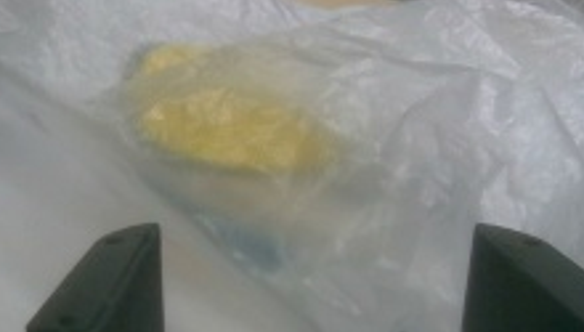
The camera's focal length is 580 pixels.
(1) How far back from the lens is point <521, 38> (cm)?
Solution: Roughly 24.0cm.
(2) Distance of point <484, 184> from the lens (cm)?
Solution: Roughly 16.3cm.
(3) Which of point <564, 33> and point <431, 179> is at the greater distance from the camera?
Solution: Point <564, 33>.
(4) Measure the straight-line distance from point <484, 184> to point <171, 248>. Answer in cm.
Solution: Roughly 16.1cm.
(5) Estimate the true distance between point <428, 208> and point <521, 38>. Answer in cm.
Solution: Roughly 11.4cm.
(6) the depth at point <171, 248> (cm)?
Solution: Roughly 27.4cm.
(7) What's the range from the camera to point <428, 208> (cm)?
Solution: Roughly 16.0cm.
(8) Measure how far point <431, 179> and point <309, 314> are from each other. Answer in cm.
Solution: Roughly 5.4cm.
